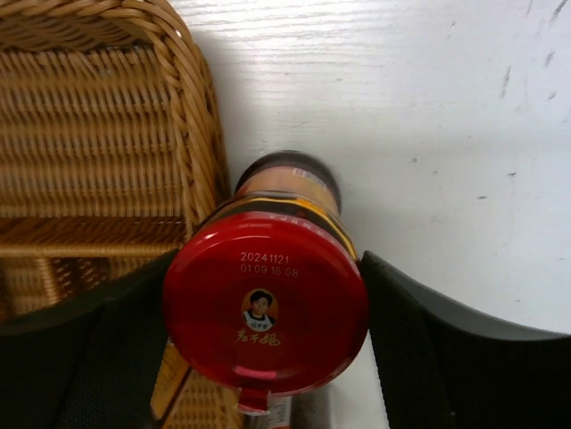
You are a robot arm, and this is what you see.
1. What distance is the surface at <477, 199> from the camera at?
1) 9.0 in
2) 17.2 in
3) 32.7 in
1)
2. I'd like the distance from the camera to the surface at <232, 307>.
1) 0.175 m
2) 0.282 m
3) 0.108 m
3)
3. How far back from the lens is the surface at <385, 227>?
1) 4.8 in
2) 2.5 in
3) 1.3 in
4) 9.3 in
4)
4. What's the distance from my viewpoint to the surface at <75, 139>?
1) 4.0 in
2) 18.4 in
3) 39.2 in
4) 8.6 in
4)
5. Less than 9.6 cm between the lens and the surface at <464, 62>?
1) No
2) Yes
1)
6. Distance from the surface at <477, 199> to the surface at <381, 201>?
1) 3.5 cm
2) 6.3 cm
2)
